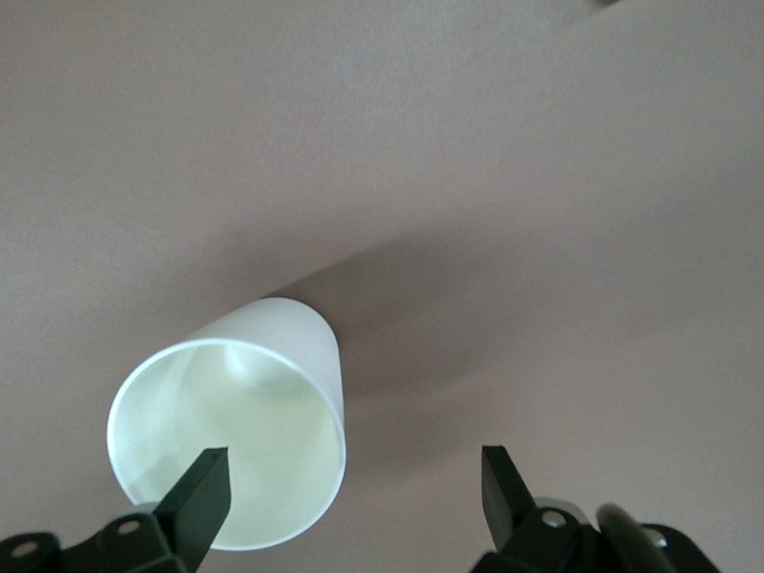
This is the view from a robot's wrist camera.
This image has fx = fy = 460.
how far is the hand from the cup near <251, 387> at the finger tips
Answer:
8.0 centimetres
